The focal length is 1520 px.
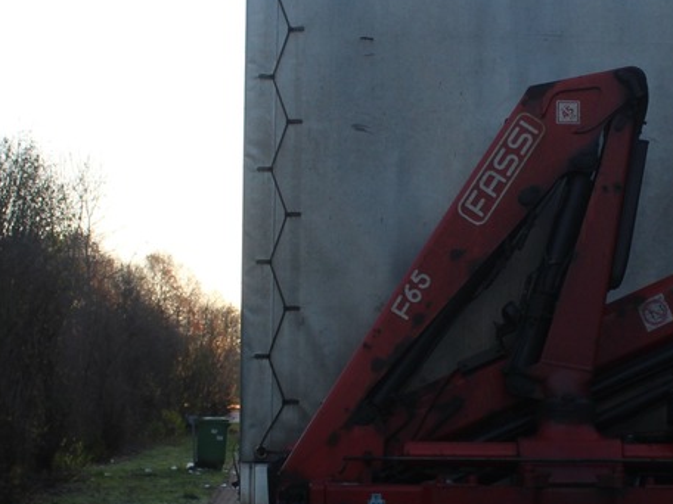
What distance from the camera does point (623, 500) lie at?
5.74 metres

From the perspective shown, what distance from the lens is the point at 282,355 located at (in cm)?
668

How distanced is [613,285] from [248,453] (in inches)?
68.8

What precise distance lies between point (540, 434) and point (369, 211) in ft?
4.26

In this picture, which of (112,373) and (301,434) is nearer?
(301,434)

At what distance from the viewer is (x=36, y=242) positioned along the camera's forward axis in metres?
22.5

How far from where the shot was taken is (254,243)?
22.1 feet

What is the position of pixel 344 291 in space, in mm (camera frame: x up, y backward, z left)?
(-173, -6711, -37)

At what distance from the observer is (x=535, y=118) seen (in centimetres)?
641

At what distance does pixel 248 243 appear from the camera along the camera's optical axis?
265 inches

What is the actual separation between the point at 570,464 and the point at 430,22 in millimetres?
2219

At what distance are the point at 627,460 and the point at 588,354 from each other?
1.62ft

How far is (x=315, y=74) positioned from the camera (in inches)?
271

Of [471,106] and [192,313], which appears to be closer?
[471,106]

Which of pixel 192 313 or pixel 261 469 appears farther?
pixel 192 313

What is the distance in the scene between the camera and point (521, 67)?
22.6 feet

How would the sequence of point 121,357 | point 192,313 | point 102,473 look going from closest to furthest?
point 102,473 → point 121,357 → point 192,313

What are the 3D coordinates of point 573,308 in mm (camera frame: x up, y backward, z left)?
(-234, -6243, -979)

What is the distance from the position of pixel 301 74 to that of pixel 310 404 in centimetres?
148

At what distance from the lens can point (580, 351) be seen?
20.4 feet

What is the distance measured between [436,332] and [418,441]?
469 millimetres

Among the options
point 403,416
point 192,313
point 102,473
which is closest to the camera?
point 403,416

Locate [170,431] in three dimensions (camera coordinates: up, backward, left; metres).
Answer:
(-5.48, -46.69, 5.05)
